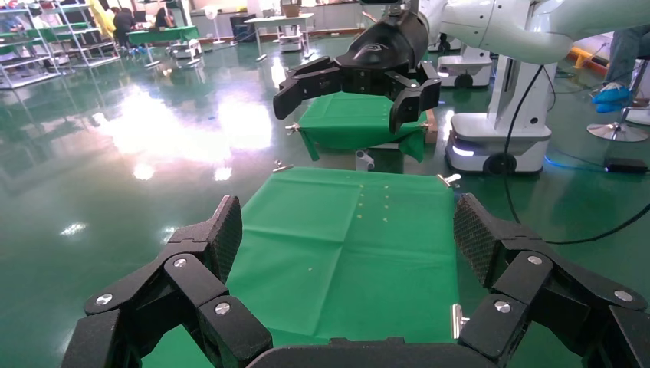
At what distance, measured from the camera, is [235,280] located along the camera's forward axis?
0.59m

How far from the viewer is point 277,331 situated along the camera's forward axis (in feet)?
1.68

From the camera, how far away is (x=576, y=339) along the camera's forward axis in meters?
0.10

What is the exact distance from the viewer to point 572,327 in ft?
0.32
